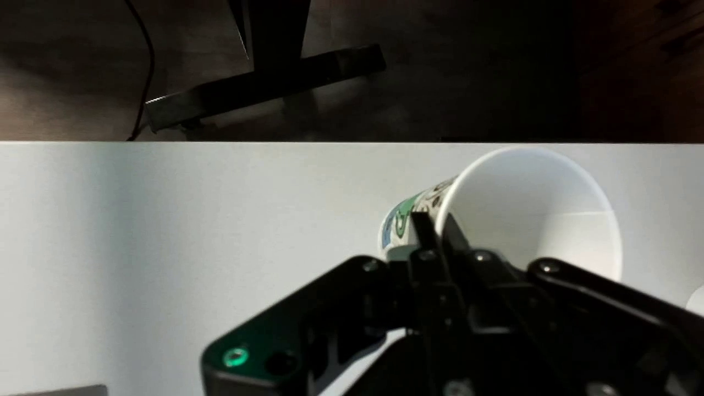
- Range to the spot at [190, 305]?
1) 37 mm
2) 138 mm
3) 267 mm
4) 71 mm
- 3
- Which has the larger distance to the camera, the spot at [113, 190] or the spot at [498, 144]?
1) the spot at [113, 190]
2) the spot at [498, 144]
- 2
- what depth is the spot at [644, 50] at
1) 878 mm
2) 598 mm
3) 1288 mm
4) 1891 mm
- 3
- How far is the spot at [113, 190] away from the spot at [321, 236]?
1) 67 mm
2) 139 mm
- 2
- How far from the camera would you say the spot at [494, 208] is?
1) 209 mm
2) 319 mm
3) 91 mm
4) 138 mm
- 1
